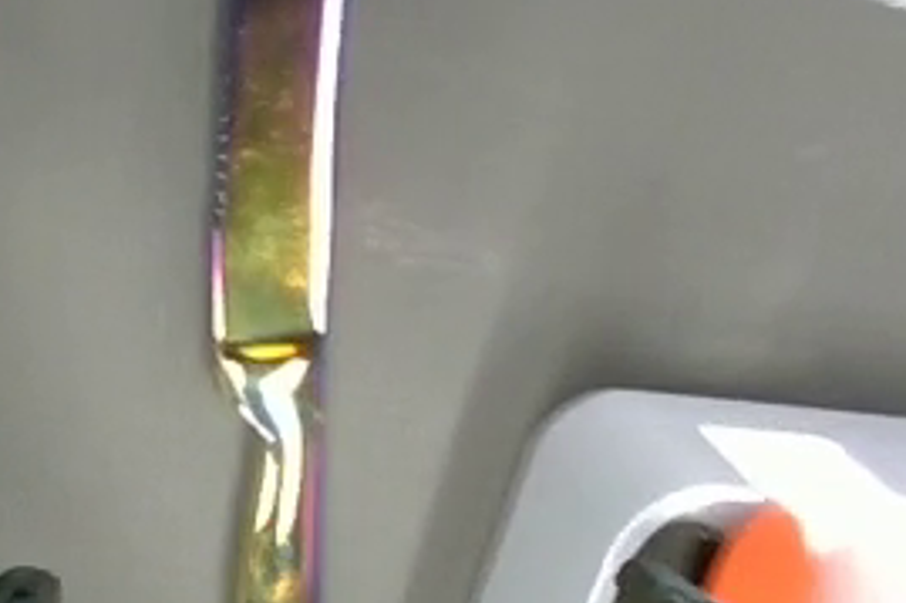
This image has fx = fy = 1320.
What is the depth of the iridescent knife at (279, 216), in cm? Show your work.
Real size ~ 1.8 cm
Edges: (213, 214), (328, 219)
Size in pixels = sqrt((328 - 213)**2 + (219 - 214)**2) = 115 px
Depth = focal length * real size / size in pixels = 1320 * 1.8 / 115 = 20.7 cm
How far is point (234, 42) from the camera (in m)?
0.197
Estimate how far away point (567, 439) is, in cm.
24.1
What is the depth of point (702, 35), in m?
0.220
